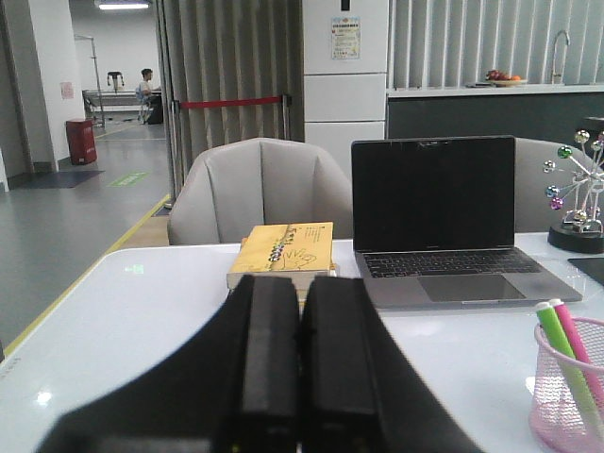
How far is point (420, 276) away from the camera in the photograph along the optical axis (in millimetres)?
753

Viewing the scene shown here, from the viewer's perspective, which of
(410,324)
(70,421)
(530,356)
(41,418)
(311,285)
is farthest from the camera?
(410,324)

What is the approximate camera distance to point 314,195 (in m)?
1.203

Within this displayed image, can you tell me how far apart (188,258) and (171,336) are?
0.898 ft

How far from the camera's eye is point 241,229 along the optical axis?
3.958 ft

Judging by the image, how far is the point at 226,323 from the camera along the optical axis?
0.093m

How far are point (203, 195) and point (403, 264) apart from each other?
0.567 metres

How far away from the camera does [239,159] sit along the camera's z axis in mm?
1213

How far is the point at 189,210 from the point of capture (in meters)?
1.112

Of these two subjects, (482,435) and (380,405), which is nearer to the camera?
(380,405)

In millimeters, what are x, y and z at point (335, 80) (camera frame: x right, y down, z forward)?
(236, -901, 3344)

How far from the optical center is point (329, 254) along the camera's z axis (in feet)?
2.280

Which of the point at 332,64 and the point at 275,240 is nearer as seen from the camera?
the point at 275,240

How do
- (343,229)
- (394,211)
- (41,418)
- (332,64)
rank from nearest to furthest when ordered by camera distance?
(41,418)
(394,211)
(343,229)
(332,64)

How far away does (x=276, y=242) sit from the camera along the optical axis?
0.765 meters

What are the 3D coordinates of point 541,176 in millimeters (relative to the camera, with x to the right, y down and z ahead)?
(585, -70, 1144)

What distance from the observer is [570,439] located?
0.400 metres

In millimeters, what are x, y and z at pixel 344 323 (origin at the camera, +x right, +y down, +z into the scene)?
(9, 24, 94)

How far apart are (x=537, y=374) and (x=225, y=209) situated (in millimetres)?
879

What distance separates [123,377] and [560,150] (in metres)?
0.802

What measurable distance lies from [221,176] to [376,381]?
3.737ft

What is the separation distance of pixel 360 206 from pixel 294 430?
79.0cm

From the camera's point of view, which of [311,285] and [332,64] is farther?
[332,64]
